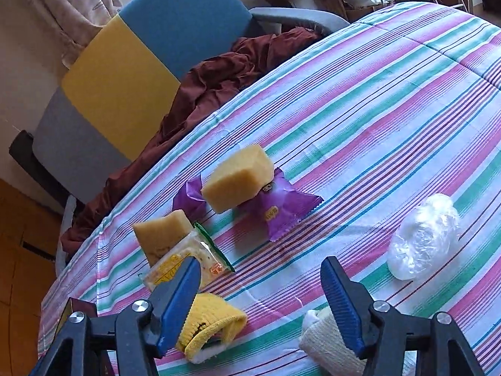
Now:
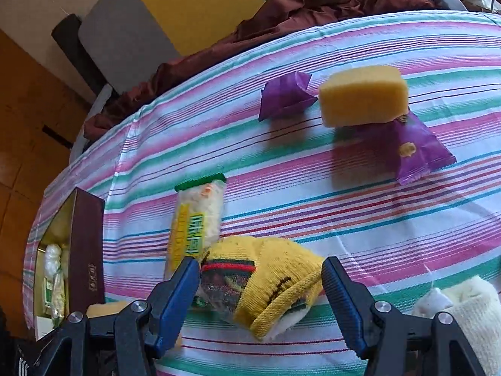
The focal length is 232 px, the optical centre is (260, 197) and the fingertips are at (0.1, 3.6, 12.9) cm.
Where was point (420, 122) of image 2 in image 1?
[285, 182]
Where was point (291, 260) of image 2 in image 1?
[208, 310]
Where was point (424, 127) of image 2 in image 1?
[287, 185]
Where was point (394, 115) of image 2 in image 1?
[257, 190]
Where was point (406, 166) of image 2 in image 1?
[274, 226]
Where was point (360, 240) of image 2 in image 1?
[262, 288]
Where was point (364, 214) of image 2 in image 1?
[261, 268]
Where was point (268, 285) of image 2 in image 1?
[192, 327]
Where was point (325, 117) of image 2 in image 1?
[214, 208]
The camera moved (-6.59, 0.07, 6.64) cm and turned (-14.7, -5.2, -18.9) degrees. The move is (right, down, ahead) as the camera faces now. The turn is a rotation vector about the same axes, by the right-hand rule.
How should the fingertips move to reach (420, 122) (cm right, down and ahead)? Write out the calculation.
Same point in image 1: (285, 182)
Lens distortion: too large to triangulate
Estimated depth ≈ 13.2 cm
Right of the camera ≈ 11.6 cm
Down from the camera ≈ -5.4 cm
From the fingertips = (right, down, depth) - fingertips = (11.6, -5.4, 13.2) - (0.1, 3.6, 12.9) = (11.5, -9.0, 0.3) cm
Between the fingers? no
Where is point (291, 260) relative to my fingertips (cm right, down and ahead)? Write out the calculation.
Same point in image 1: (208, 310)
Lens distortion: too large to triangulate
Estimated depth ≈ 12.8 cm
Right of the camera ≈ 1.8 cm
Down from the camera ≈ 3.6 cm
From the fingertips = (right, down, depth) - fingertips = (1.8, 3.6, 12.8) - (0.1, 3.6, 12.9) = (1.7, 0.0, -0.1) cm
Between the fingers? yes
